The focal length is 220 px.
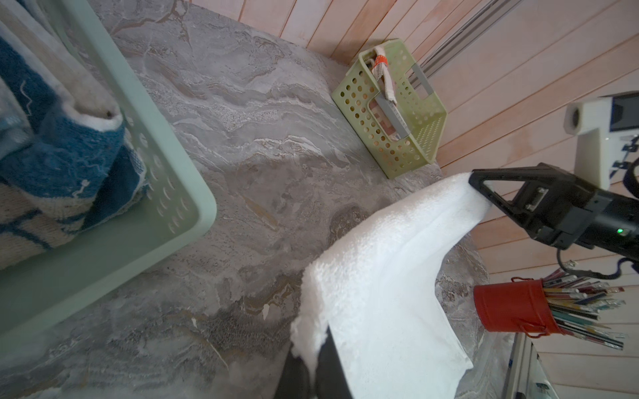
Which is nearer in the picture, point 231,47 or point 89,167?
point 89,167

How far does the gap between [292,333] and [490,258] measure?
78.0 cm

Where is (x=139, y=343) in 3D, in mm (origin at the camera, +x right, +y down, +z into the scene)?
(-122, 91, 157)

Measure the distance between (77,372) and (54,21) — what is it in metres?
0.214

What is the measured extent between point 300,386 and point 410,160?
0.395 m

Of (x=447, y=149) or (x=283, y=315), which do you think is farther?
(x=447, y=149)

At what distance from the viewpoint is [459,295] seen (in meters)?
0.458

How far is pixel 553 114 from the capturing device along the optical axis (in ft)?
1.708

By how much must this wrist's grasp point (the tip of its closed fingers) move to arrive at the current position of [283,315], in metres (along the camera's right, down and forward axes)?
(-0.029, 0.053, 0.131)

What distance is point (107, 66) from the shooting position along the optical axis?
0.128 m

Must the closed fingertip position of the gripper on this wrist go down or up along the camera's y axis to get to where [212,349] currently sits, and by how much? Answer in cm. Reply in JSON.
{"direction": "down", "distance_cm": 5.9}

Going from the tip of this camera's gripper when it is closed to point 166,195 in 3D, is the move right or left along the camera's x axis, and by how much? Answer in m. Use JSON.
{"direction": "left", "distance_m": 0.097}

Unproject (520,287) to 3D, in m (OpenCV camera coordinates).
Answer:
(0.412, 0.153, 0.443)

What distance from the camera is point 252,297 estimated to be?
21.3 cm

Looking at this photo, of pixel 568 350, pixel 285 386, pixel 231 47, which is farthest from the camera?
pixel 568 350

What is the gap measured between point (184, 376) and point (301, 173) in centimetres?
22.7

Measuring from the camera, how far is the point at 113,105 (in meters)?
0.129

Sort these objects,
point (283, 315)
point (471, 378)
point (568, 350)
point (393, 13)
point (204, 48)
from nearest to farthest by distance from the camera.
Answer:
point (283, 315)
point (204, 48)
point (471, 378)
point (393, 13)
point (568, 350)

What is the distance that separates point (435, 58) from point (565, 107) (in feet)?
1.041

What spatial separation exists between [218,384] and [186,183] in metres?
0.151

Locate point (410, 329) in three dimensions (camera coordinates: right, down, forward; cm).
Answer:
(13.3, 15.8, 30.5)

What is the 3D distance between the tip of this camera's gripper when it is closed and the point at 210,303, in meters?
0.133

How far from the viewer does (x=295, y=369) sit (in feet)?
0.223

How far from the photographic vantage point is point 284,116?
325 mm

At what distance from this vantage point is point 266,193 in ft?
0.862

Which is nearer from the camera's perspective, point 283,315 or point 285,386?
point 285,386

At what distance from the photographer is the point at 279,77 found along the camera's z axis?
0.348 metres
